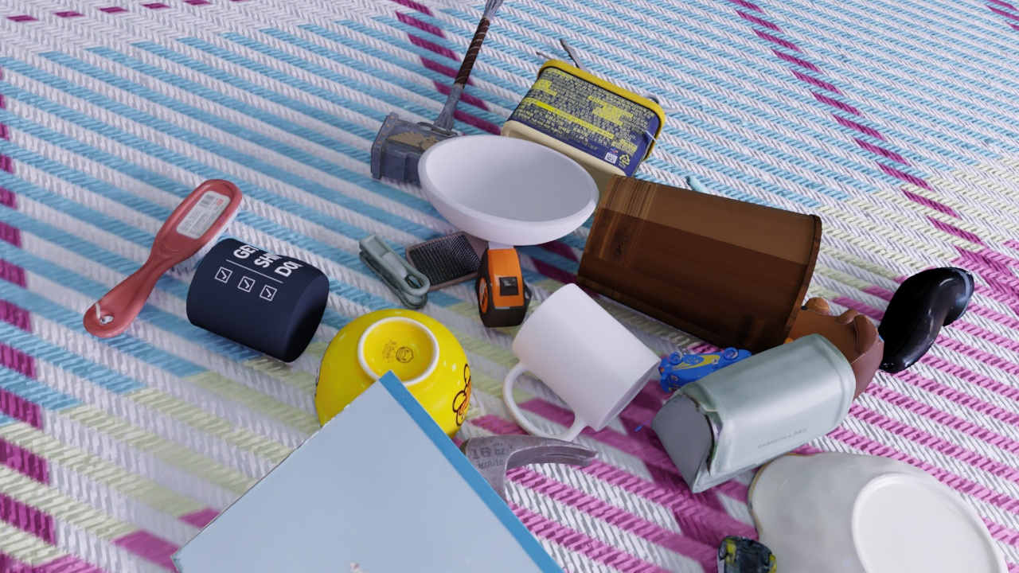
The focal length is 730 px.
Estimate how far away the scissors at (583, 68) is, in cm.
82.1
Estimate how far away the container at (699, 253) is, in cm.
61.6
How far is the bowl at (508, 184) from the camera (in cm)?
60.8
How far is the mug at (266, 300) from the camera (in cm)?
56.3
